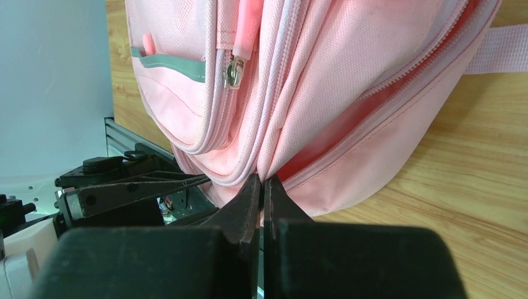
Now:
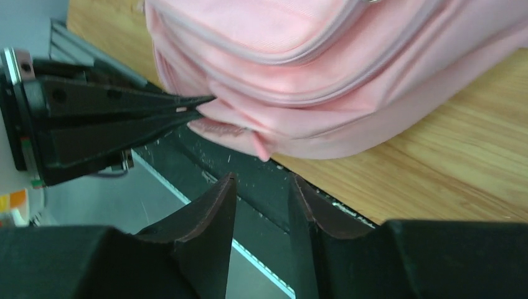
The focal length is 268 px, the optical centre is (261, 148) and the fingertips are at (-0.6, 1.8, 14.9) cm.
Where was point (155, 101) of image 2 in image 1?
[166, 186]
